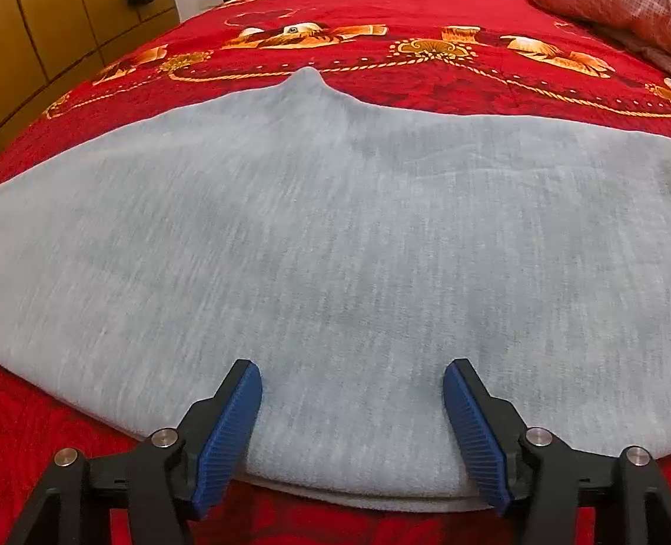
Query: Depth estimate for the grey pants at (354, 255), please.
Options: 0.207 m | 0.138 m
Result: 0.138 m
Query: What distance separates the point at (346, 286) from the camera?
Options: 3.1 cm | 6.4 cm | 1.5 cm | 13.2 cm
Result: 13.2 cm
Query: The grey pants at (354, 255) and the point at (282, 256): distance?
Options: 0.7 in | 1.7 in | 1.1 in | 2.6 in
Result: 1.1 in
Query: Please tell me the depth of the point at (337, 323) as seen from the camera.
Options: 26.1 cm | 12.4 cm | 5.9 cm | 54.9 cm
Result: 12.4 cm
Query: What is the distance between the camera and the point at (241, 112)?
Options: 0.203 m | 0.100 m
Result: 0.203 m
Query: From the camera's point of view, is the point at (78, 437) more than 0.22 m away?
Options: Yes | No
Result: No
